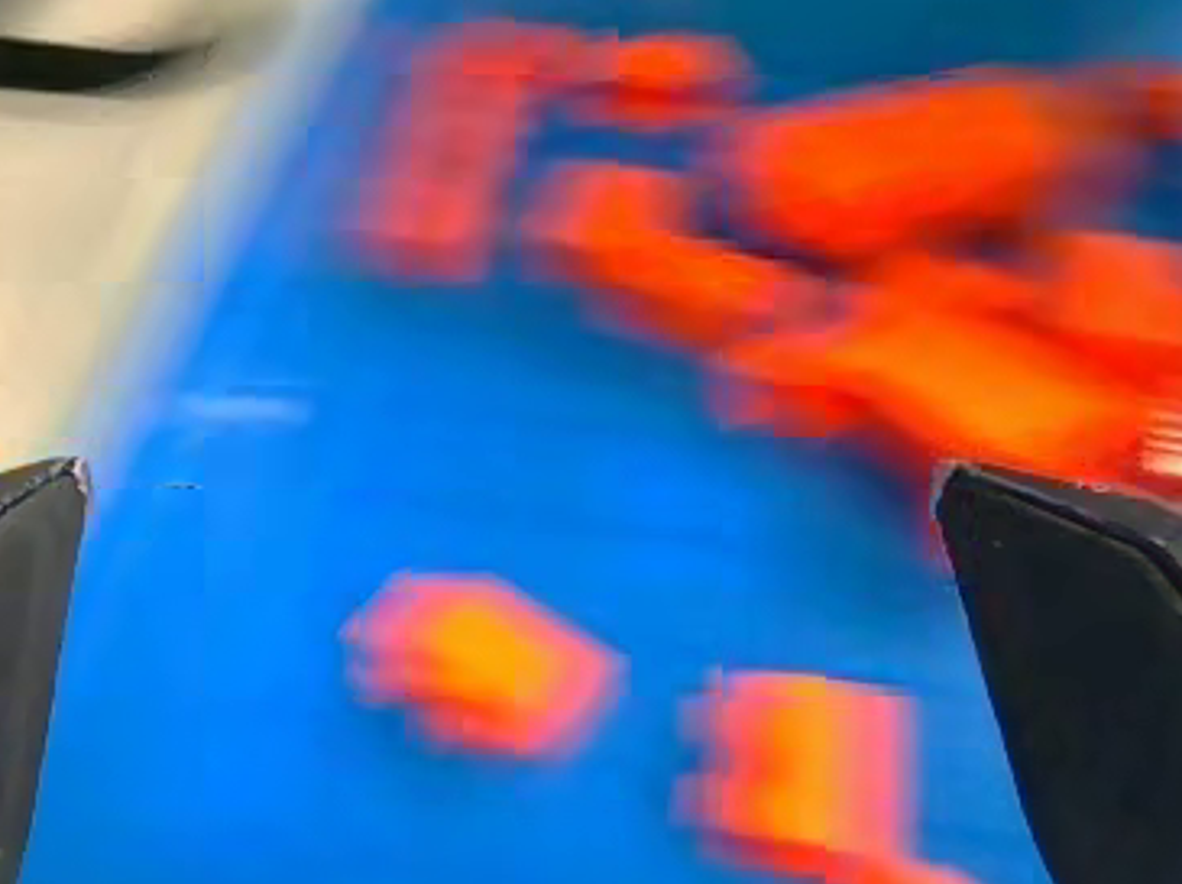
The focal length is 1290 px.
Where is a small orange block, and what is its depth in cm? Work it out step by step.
Position in the image: (804, 778)
Edges: (705, 762), (907, 788)
Size in the image = √((907 - 705)² + (788 - 762)²) = 204 px
True size ≈ 3.3 cm
Depth = focal length × true size / size in the image = 1290 × 3.3 / 204 = 20.9 cm
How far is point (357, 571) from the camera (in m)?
0.245
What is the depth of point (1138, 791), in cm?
7.7
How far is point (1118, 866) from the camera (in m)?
0.079
